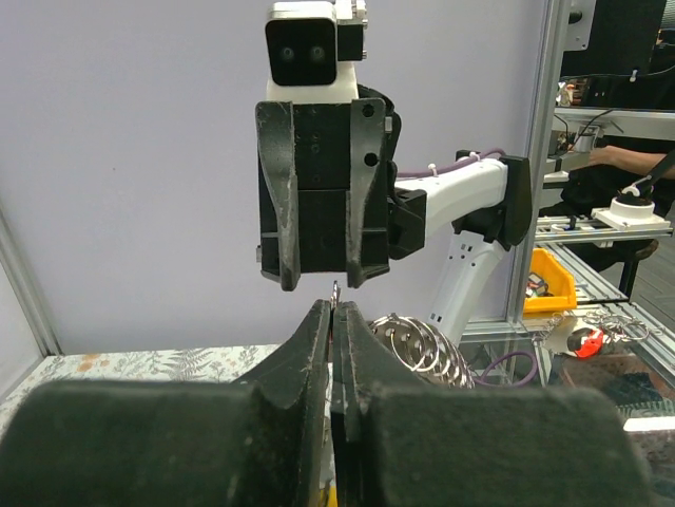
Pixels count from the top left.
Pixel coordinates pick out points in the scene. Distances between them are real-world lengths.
Q: How distant is the point at [582, 64] from the point at [188, 316]?
A: My estimate is 99 centimetres.
Q: What's the additional depth of the point at [582, 64] compared with the point at [317, 92]?
A: Depth difference is 58 centimetres.
Q: I want to know how far the point at [347, 18] is from the camera.
A: Looks like 23 centimetres.
Q: Estimate the distance from the camera to the point at [261, 303].
A: It's about 88 centimetres away.
Q: Would you say the point at [138, 221] sits under 100 centimetres away from the camera?
A: Yes.
Q: I want to know how far the point at [244, 452] is from the camera.
A: Roughly 3 centimetres.
Q: Find the real distance, not the image one, between the point at [138, 221] and the point at [244, 452].
A: Roughly 87 centimetres.
Q: how far away is the point at [188, 316] from the camera in this shot
A: Approximately 89 centimetres.
